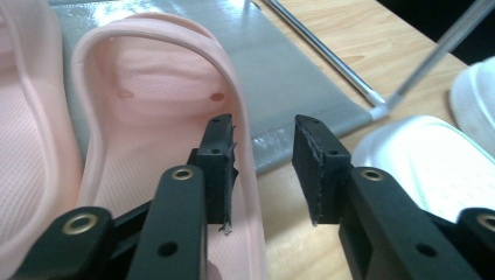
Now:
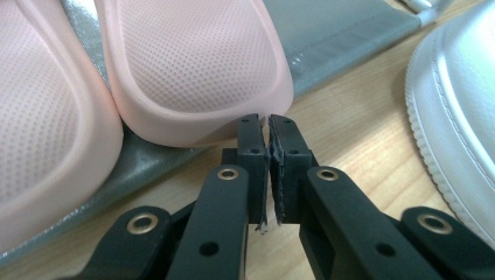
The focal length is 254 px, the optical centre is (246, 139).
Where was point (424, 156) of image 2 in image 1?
hidden
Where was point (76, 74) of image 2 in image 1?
[52, 153]
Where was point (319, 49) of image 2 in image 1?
[275, 135]
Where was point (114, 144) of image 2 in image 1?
hidden
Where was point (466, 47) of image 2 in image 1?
[383, 157]
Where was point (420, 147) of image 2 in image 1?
hidden
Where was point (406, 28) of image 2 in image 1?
[358, 122]
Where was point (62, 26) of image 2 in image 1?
[54, 109]
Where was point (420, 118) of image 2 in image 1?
hidden
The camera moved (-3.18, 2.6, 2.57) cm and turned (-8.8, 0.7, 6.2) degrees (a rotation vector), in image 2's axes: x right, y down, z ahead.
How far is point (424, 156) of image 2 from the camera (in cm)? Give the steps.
Match in image 1: hidden, so can't triangulate
Depth by eye ≈ 14.4 cm
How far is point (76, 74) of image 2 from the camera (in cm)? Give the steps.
Match in image 1: (52, 153)
Lens distortion: small
Corrected for the turn = (52, 153) rotated by (8.8, -0.7, -6.2) degrees = (48, 135)
Parallax in y = 135 - 74 = 61 px
Pixels from centre = 135 - 139 = -4 px
Depth = (focal length × move down - pixels from centre × move ahead) / parallax = (254 × 2.6 - (-4) × 2.57) / 61 = (660.4 - (-10.28)) / 61 = 670.68 / 61 = 11.0 cm
